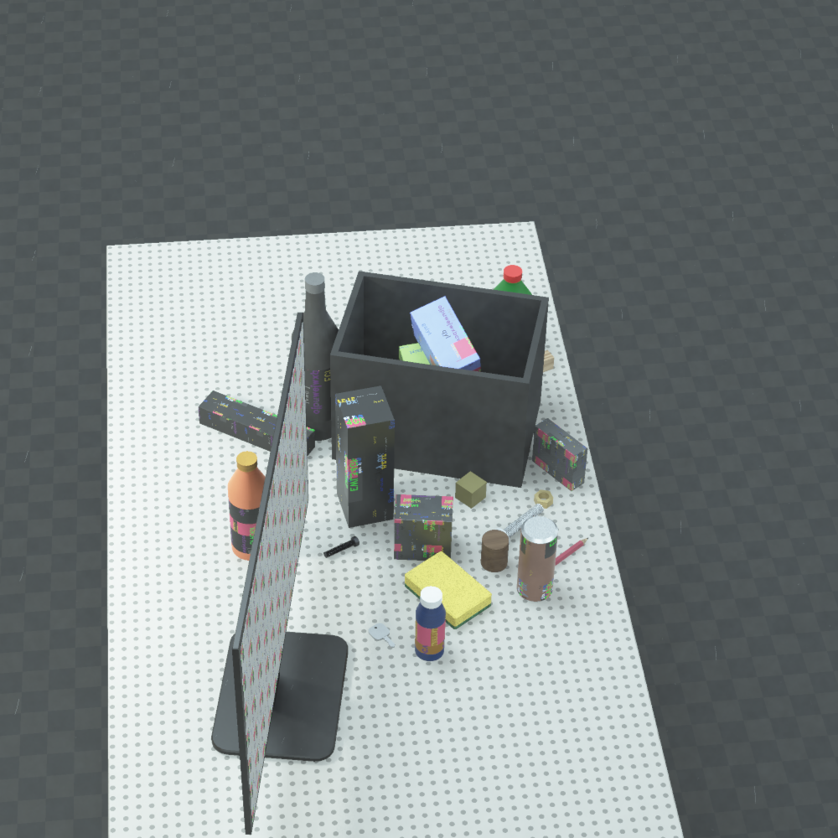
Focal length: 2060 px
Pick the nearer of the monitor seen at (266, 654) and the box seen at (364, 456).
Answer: the monitor
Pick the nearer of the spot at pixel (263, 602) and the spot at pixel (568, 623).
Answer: the spot at pixel (263, 602)
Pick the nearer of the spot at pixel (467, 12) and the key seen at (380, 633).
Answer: the key seen at (380, 633)
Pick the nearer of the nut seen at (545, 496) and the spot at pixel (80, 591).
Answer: the nut seen at (545, 496)
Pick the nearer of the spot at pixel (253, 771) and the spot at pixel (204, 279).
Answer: the spot at pixel (253, 771)
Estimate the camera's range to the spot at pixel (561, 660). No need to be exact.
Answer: 2.9m
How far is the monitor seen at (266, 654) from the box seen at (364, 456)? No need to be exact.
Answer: 0.5m
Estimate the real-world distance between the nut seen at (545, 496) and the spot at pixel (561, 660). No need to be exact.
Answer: 0.3m
